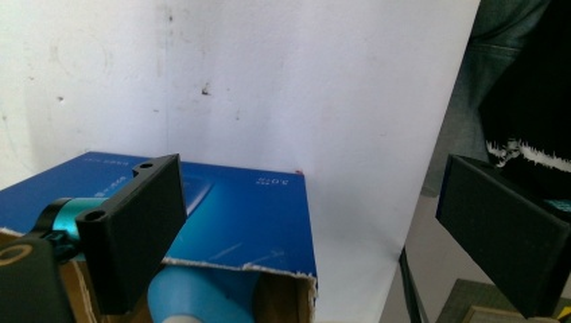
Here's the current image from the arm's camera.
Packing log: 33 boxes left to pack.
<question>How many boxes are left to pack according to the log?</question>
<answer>33 boxes</answer>
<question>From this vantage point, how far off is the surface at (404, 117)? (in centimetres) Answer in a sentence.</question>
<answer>Along the camera's viewing axis, the surface at (404, 117) is 31.5 centimeters out.</answer>
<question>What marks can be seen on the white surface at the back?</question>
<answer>Small dark spots and smudges</answer>
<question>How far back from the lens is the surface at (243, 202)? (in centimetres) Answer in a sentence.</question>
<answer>The depth at the surface at (243, 202) is 26.0 centimeters.</answer>
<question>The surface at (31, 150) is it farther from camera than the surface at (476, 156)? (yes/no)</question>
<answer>no</answer>
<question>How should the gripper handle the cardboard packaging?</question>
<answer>Grip it gently so the cardboard does not get crushed.</answer>
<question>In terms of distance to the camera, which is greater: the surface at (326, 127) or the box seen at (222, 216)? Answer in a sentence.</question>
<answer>Of the surface at (326, 127) and the box seen at (222, 216), the camera is farther from the surface at (326, 127).</answer>
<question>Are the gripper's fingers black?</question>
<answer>Yes, the gripper's fingers are black.</answer>
